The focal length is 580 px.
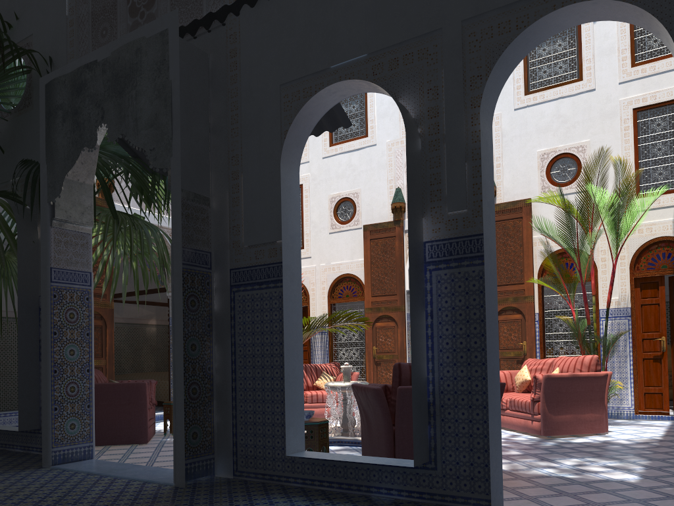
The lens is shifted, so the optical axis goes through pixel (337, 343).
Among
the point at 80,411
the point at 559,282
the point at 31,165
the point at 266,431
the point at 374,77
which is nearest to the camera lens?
the point at 374,77

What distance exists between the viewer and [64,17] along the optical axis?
12.9 feet

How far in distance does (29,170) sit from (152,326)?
6.52m

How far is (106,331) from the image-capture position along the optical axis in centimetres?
633

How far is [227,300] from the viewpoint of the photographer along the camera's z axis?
10.2 feet

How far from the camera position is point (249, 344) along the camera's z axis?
2.99m

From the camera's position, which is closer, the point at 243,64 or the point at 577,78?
the point at 243,64

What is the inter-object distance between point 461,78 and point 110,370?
204 inches

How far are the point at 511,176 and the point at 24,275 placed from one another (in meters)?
5.36

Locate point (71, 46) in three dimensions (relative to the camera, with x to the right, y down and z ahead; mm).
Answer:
(-1788, -2002, 3881)

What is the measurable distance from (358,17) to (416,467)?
6.71ft

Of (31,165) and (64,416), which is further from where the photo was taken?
(31,165)

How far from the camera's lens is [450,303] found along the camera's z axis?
7.85 feet

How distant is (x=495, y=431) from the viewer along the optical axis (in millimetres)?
2211

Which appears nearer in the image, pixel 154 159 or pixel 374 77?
pixel 374 77

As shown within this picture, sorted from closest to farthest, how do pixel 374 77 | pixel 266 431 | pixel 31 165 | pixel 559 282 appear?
1. pixel 374 77
2. pixel 266 431
3. pixel 31 165
4. pixel 559 282

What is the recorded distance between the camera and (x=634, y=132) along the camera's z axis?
20.3ft

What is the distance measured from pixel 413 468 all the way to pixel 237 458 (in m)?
1.02

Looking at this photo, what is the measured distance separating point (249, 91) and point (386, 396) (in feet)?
6.11

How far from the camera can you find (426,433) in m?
2.42

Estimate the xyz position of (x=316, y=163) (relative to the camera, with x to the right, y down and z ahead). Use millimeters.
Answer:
(-304, -2649, 8441)

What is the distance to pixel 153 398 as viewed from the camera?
5.44 meters

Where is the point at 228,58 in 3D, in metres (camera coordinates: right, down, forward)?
(-0.58, -1.53, 3.09)
